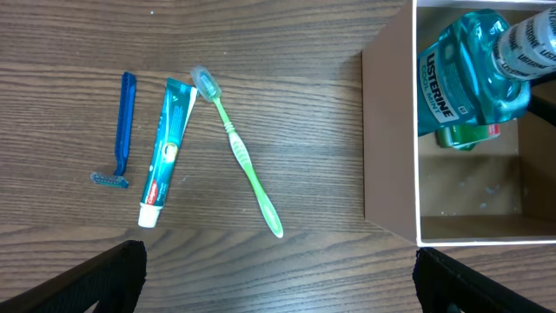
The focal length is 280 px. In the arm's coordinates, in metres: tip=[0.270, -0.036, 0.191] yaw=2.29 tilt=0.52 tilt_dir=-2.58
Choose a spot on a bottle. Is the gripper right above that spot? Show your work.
Bottle: pixel (487, 56)
Spot straight below the gripper: (261, 201)
Gap right in the picture ≈ 0.136 m
Gap up in the picture ≈ 0.102 m
Picture right, in the arm's axes = (cos(yaw), sin(yaw)) = (cos(2.29), sin(2.29)) = (-0.659, 0.752)
Picture up, in the arm's axes = (-sin(yaw), cos(yaw)) = (-0.752, -0.659)
Move = gap right × picture right + gap up × picture up = 0.136 × (-0.659, 0.752) + 0.102 × (-0.752, -0.659) = (-0.166, 0.035) m
Goal = tip + move = (0.270, -0.036) + (-0.166, 0.035) = (0.104, -0.001) m
Distance to move = √((-0.166)² + 0.035²) = 0.170 m
Lined up (within 0.02 m)? 0.170 ≥ 0.02, so no
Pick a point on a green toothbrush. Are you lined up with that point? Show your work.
Green toothbrush: pixel (203, 79)
Spot straight below the gripper: (261, 201)
Gap right in the picture ≈ -0.057 m
Gap up in the picture ≈ 0.118 m
Picture right, in the arm's axes = (cos(yaw), sin(yaw)) = (cos(2.29), sin(2.29)) = (-0.659, 0.752)
Picture up, in the arm's axes = (-sin(yaw), cos(yaw)) = (-0.752, -0.659)
Move = gap right × picture right + gap up × picture up = -0.057 × (-0.659, 0.752) + 0.118 × (-0.752, -0.659) = (-0.051, -0.121) m
Goal = tip + move = (0.270, -0.036) + (-0.051, -0.121) = (0.219, -0.157) m
Distance to move = √((-0.051)² + (-0.121)²) = 0.131 m
Lined up (within 0.02 m)? 0.131 ≥ 0.02, so no
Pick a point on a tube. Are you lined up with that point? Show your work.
Tube: pixel (180, 95)
Spot straight below the gripper: (261, 201)
Gap right in the picture ≈ -0.081 m
Gap up in the picture ≈ 0.104 m
Picture right, in the arm's axes = (cos(yaw), sin(yaw)) = (cos(2.29), sin(2.29)) = (-0.659, 0.752)
Picture up, in the arm's axes = (-sin(yaw), cos(yaw)) = (-0.752, -0.659)
Move = gap right × picture right + gap up × picture up = -0.081 × (-0.659, 0.752) + 0.104 × (-0.752, -0.659) = (-0.025, -0.129) m
Goal = tip + move = (0.270, -0.036) + (-0.025, -0.129) = (0.245, -0.165) m
Distance to move = √((-0.025)² + (-0.129)²) = 0.131 m
Lined up (within 0.02 m)? 0.131 ≥ 0.02, so no
